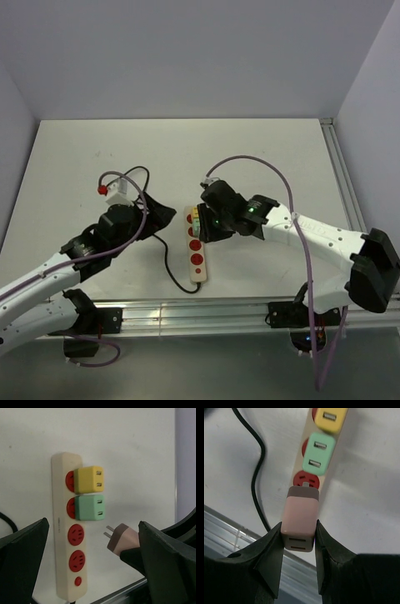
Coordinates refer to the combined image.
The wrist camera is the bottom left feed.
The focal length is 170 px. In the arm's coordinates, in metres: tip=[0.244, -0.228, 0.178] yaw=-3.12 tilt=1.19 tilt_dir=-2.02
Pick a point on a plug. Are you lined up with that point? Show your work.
Plug: at (122, 537)
Going straight down, the gripper lands at: (16, 521)
Gap right in the picture ~ 0.091 m
Gap up in the picture ~ -0.019 m
Picture right, in the arm's axes = (cos(yaw), sin(yaw)) = (cos(-3.12), sin(-3.12)) = (-1.000, -0.022)
Picture up, in the arm's axes = (-sin(yaw), cos(yaw)) = (0.022, -1.000)
Move = gap right * picture right + gap up * picture up = 0.091 * (-1.000, -0.022) + (-0.019) * (0.022, -1.000) = (-0.091, 0.017) m
New position = tip + move = (0.244, -0.228) + (-0.091, 0.017) = (0.153, -0.211) m
Length of the move = sqrt((-0.091)**2 + 0.017**2) = 0.093 m
Lined up (within 0.02 m)? 0.093 >= 0.02, so no
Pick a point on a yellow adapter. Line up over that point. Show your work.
Yellow adapter: at (88, 479)
Going straight down, the gripper lands at: (16, 521)
Gap right in the picture ~ 0.074 m
Gap up in the picture ~ 0.064 m
Picture right, in the arm's axes = (cos(yaw), sin(yaw)) = (cos(-3.12), sin(-3.12)) = (-1.000, -0.022)
Picture up, in the arm's axes = (-sin(yaw), cos(yaw)) = (0.022, -1.000)
Move = gap right * picture right + gap up * picture up = 0.074 * (-1.000, -0.022) + 0.064 * (0.022, -1.000) = (-0.073, -0.066) m
New position = tip + move = (0.244, -0.228) + (-0.073, -0.066) = (0.171, -0.294) m
Length of the move = sqrt((-0.073)**2 + (-0.066)**2) = 0.098 m
Already lined up (within 0.02 m)? 0.098 >= 0.02, so no
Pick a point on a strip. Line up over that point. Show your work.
Strip: at (61, 529)
Going straight down, the gripper lands at: (16, 521)
Gap right in the picture ~ 0.063 m
Gap up in the picture ~ -0.013 m
Picture right, in the arm's axes = (cos(yaw), sin(yaw)) = (cos(-3.12), sin(-3.12)) = (-1.000, -0.022)
Picture up, in the arm's axes = (-sin(yaw), cos(yaw)) = (0.022, -1.000)
Move = gap right * picture right + gap up * picture up = 0.063 * (-1.000, -0.022) + (-0.013) * (0.022, -1.000) = (-0.063, 0.012) m
New position = tip + move = (0.244, -0.228) + (-0.063, 0.012) = (0.181, -0.216) m
Length of the move = sqrt((-0.063)**2 + 0.012**2) = 0.064 m
Already lined up (within 0.02 m)? 0.064 >= 0.02, so no
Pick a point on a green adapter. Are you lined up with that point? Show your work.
Green adapter: at (90, 508)
Going straight down, the gripper lands at: (16, 521)
Gap right in the picture ~ 0.080 m
Gap up in the picture ~ 0.021 m
Picture right, in the arm's axes = (cos(yaw), sin(yaw)) = (cos(-3.12), sin(-3.12)) = (-1.000, -0.022)
Picture up, in the arm's axes = (-sin(yaw), cos(yaw)) = (0.022, -1.000)
Move = gap right * picture right + gap up * picture up = 0.080 * (-1.000, -0.022) + 0.021 * (0.022, -1.000) = (-0.080, -0.023) m
New position = tip + move = (0.244, -0.228) + (-0.080, -0.023) = (0.164, -0.251) m
Length of the move = sqrt((-0.080)**2 + (-0.023)**2) = 0.083 m
Lined up (within 0.02 m)? 0.083 >= 0.02, so no
